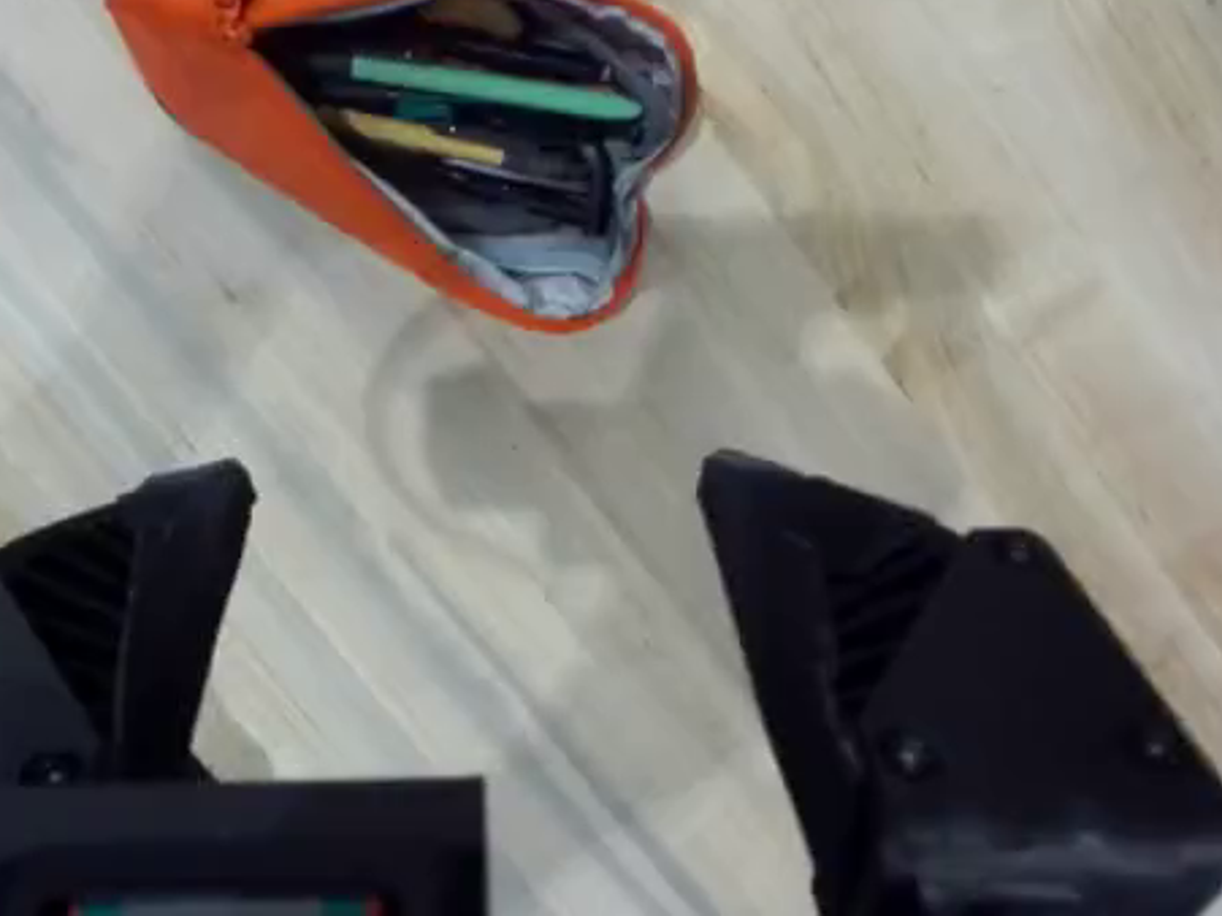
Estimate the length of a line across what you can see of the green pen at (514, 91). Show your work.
True span: about 11.4 cm
Edges: (349, 67), (642, 110)
Span in pixels = sqrt((642 - 349)^2 + (110 - 67)^2) = 296 px
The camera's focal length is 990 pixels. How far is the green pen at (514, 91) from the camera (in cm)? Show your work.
Depth = focal length * true span / span in pixels = 990 * 11.4 / 296 = 38.1 cm
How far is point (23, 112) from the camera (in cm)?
44.3
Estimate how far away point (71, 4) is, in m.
0.431
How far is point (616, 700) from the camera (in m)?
0.474
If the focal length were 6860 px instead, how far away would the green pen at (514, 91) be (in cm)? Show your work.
Depth = focal length * true span / span in pixels = 6860 * 11.4 / 296 = 264.2 cm
